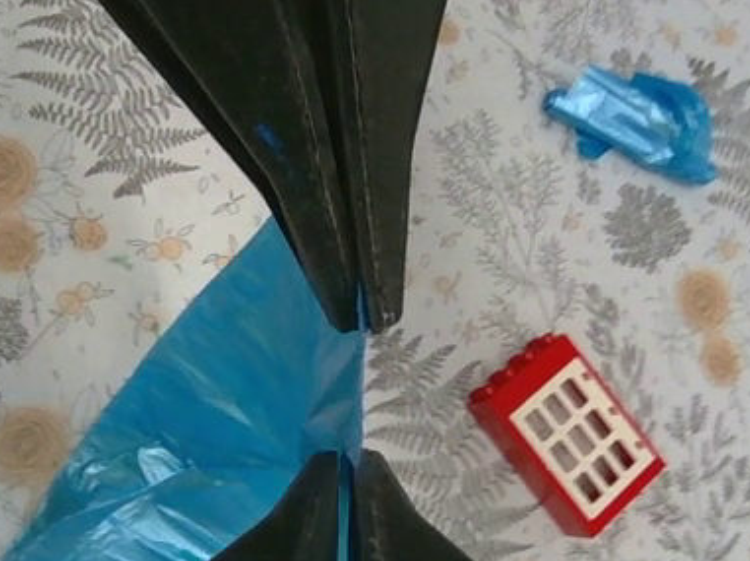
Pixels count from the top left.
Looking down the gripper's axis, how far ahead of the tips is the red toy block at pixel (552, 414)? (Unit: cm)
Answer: about 17.6 cm
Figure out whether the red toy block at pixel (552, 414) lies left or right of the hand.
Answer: right
